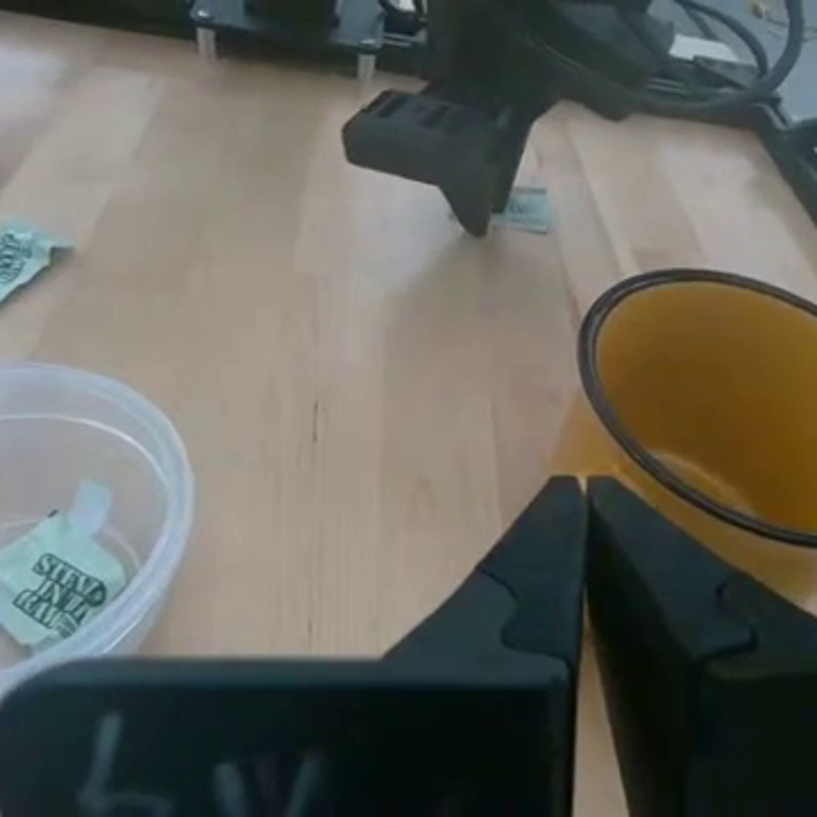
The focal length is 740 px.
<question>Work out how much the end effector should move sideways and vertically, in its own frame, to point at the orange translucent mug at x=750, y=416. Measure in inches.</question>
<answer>Move the gripper 3.1in to the right and 1.7in down.</answer>
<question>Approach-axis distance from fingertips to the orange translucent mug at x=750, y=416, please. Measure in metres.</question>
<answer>Approximately 0.162m.</answer>
